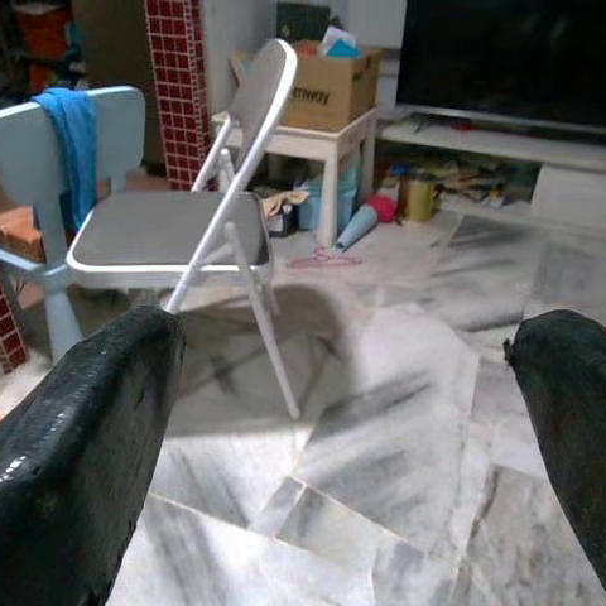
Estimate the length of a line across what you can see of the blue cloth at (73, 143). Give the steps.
Actual size ≈ 24.9 cm
Edge pixels: (59, 87), (90, 209)
Size in the image = √((90 - 59)² + (209 - 87)²) = 126 px
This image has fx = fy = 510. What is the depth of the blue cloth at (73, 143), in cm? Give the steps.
Distance from the camera = focal length × actual size / size in the image = 510 × 24.9 / 126 = 100.8 cm
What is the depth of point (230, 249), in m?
0.903
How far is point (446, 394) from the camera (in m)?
1.239
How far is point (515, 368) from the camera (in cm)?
10.2
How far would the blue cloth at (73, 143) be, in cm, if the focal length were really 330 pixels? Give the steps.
Distance from the camera = focal length × actual size / size in the image = 330 × 24.9 / 126 = 65.2 cm
